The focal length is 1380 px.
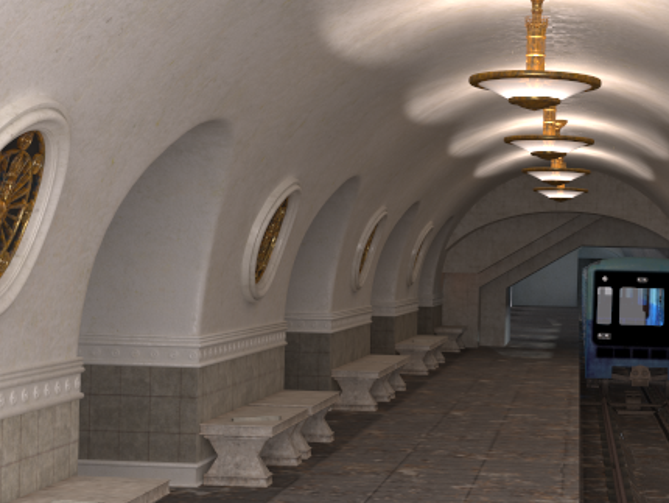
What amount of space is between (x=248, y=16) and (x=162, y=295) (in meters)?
3.50

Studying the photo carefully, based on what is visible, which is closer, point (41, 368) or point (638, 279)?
point (41, 368)

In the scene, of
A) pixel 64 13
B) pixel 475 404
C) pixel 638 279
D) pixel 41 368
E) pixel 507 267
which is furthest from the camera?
pixel 507 267

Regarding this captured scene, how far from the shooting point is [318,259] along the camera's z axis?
17.4m

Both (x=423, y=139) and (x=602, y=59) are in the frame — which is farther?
(x=423, y=139)

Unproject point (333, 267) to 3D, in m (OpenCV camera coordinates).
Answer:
(0.00, 0.20, 17.34)

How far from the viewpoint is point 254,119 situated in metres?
10.7

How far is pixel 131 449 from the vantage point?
37.9 ft

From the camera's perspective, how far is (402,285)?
947 inches

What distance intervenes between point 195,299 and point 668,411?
17206 mm

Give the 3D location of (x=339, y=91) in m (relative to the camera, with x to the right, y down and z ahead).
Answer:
(0.05, -1.39, 12.04)

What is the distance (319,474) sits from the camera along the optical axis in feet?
40.0

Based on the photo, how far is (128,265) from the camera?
455 inches

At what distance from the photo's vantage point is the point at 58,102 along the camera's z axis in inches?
288

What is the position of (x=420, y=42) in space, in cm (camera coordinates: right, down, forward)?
(75, -180, 1194)

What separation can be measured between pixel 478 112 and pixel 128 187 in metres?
9.20

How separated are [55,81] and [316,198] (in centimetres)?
753

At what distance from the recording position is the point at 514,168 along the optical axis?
2722 centimetres

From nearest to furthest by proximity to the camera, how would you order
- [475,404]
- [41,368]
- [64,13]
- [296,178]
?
[64,13], [41,368], [296,178], [475,404]

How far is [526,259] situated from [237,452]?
20.2 metres

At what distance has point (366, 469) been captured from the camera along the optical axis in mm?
12491

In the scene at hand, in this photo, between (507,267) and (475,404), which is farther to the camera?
(507,267)

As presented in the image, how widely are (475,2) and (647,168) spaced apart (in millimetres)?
13154
